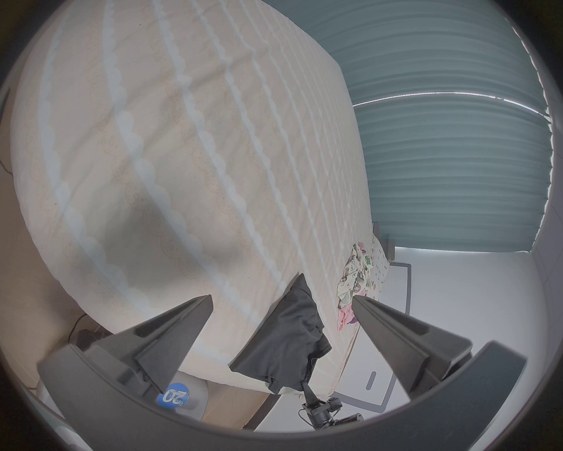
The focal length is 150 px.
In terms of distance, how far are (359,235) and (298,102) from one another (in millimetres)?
774

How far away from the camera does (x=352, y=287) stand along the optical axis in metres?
0.567

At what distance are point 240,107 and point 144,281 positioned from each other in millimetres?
239

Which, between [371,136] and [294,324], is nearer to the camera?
[294,324]

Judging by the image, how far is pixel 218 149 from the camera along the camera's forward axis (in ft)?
0.528

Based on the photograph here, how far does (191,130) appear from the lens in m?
0.133

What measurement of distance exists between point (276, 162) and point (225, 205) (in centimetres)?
12.1

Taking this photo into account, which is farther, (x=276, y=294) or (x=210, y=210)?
(x=276, y=294)

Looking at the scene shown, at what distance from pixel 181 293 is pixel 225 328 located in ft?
0.268

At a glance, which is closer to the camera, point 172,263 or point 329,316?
point 172,263

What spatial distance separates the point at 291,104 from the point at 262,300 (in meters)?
0.381

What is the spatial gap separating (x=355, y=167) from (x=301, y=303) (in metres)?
0.758

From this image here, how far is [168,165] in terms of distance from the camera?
0.393 ft

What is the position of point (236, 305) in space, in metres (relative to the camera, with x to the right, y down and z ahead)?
(-0.059, 0.106, 0.186)

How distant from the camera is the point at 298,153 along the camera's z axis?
29.4 cm

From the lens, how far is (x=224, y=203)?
6.81 inches

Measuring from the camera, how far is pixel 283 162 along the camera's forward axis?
0.846 feet

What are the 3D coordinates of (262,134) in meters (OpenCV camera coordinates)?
(-0.028, -0.142, 0.215)

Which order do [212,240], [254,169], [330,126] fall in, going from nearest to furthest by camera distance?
[212,240] → [254,169] → [330,126]

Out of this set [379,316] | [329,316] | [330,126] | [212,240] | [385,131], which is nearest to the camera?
[379,316]

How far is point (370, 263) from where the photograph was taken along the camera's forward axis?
676 mm

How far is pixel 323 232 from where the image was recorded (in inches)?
15.94

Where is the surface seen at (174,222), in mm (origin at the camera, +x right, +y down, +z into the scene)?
(-102, -3, 129)
